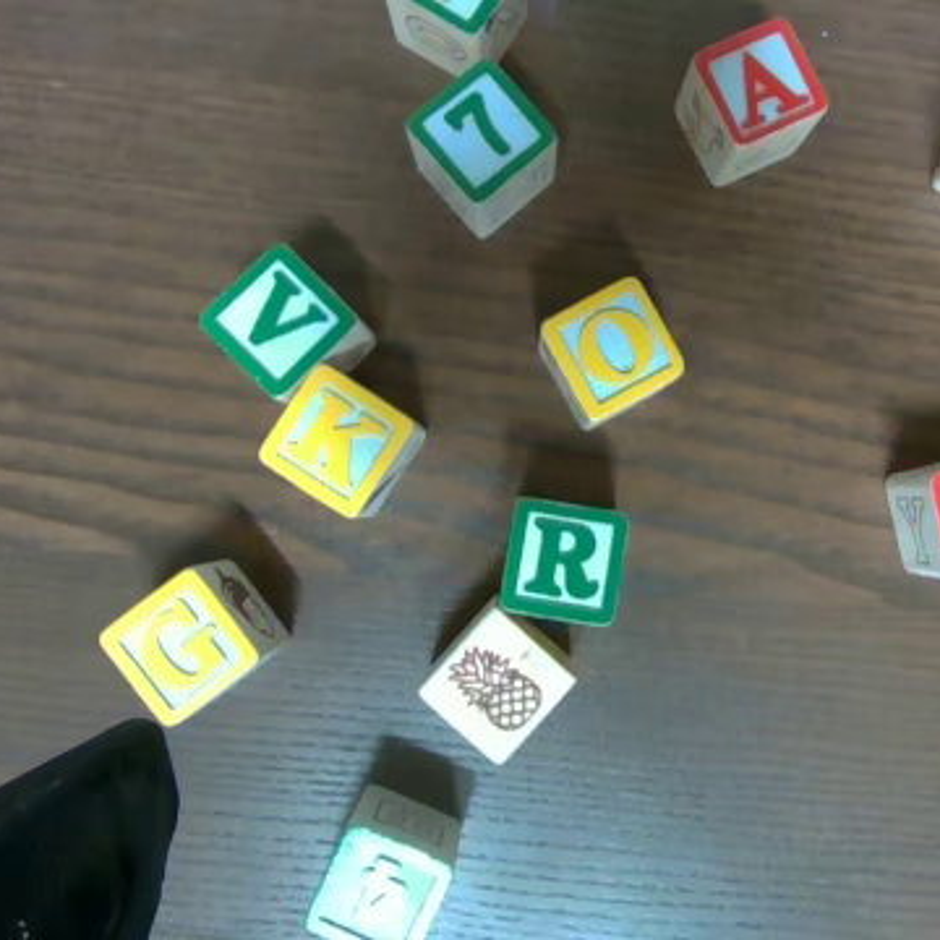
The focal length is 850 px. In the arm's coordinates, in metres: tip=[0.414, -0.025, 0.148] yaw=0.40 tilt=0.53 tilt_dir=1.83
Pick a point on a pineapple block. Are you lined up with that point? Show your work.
Pineapple block: pixel (502, 680)
Where the gripper would land: (532, 634)
Error right in the picture ≈ -0.008 m
Error up in the picture ≈ -0.012 m
Picture right, in the arm's axes = (cos(yaw), sin(yaw)) = (cos(0.40), sin(0.40)) = (0.921, 0.389)
Picture up, in the arm's axes = (-sin(yaw), cos(yaw)) = (-0.389, 0.921)
Move = error right × picture right + error up × picture up = -0.008 × (0.921, 0.389) + (-0.012) × (-0.389, 0.921) = (-0.003, -0.014) m
New position = tip + move = (0.414, -0.025) + (-0.003, -0.014) = (0.411, -0.039) m
Distance to move = √((-0.003)² + (-0.014)²) = 0.014 m
Lined up (within 0.02 m)? 0.014 < 0.02, so yes
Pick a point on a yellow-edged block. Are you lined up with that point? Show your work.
Yellow-edged block: pixel (612, 356)
Where the gripper would land: (532, 634)
Error right in the picture ≈ 0.020 m
Error up in the picture ≈ 0.073 m
Picture right, in the arm's axes = (cos(yaw), sin(yaw)) = (cos(0.40), sin(0.40)) = (0.921, 0.389)
Picture up, in the arm's axes = (-sin(yaw), cos(yaw)) = (-0.389, 0.921)
Move = error right × picture right + error up × picture up = 0.020 × (0.921, 0.389) + 0.073 × (-0.389, 0.921) = (-0.010, 0.075) m
New position = tip + move = (0.414, -0.025) + (-0.010, 0.075) = (0.404, 0.050) m
Distance to move = √((-0.010)² + 0.075²) = 0.076 m
Lined up (within 0.02 m)? 0.076 ≥ 0.02, so no
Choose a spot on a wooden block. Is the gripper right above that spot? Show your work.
Wooden block: pixel (199, 630)
Where the gripper would land: (532, 634)
Error right in the picture ≈ -0.084 m
Error up in the picture ≈ 0.001 m
Picture right, in the arm's axes = (cos(yaw), sin(yaw)) = (cos(0.40), sin(0.40)) = (0.921, 0.389)
Picture up, in the arm's axes = (-sin(yaw), cos(yaw)) = (-0.389, 0.921)
Move = error right × picture right + error up × picture up = -0.084 × (0.921, 0.389) + 0.001 × (-0.389, 0.921) = (-0.078, -0.032) m
New position = tip + move = (0.414, -0.025) + (-0.078, -0.032) = (0.336, -0.057) m
Distance to move = √((-0.078)² + (-0.032)²) = 0.084 m
Lined up (within 0.02 m)? 0.084 ≥ 0.02, so no
